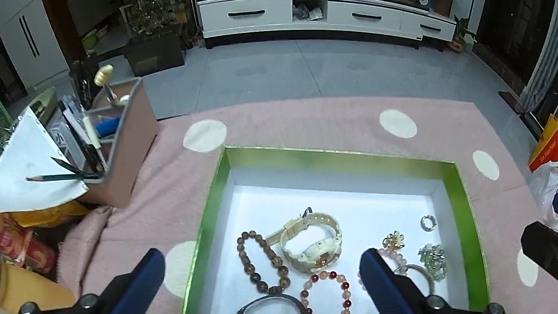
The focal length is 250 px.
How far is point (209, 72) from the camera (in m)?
1.333
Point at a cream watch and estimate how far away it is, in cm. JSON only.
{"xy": [322, 253], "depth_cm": 21.6}
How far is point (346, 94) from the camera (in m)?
1.154
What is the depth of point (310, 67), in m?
1.311
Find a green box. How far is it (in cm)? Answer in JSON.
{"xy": [358, 180], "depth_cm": 27.4}
